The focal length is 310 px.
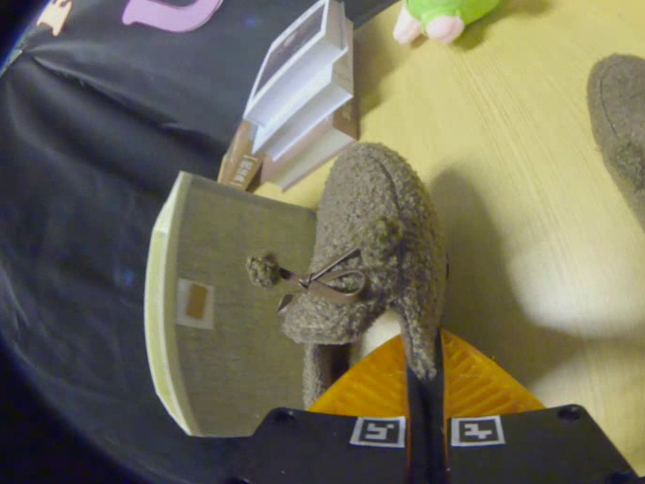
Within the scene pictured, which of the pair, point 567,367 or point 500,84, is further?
point 500,84

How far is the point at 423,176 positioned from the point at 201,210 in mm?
207

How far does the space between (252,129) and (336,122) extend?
0.17 meters

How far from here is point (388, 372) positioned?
0.364 feet

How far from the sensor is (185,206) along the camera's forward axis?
0.26 meters

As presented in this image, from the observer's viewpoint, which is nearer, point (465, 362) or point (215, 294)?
point (465, 362)

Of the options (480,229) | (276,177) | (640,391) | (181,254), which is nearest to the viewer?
(640,391)

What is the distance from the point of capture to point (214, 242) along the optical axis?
26.8 centimetres

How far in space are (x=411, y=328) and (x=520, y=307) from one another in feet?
0.35

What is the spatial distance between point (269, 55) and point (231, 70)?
39.3 centimetres

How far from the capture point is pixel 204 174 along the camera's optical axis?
97.5cm

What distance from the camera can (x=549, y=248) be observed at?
162 millimetres

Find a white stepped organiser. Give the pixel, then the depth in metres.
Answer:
[304,95], 0.329 metres

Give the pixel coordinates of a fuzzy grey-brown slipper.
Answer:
(374, 242)

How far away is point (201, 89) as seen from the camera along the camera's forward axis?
0.80 metres

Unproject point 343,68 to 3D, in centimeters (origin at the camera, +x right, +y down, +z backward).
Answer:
(0.9, -23.7, -32.2)

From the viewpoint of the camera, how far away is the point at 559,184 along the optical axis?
162 mm

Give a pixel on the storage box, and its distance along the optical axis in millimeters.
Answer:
(223, 326), 245 millimeters

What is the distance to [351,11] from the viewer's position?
1.789 feet

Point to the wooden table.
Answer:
[515, 147]

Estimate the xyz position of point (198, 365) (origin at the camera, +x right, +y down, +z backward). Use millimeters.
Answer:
(-109, 111, -217)
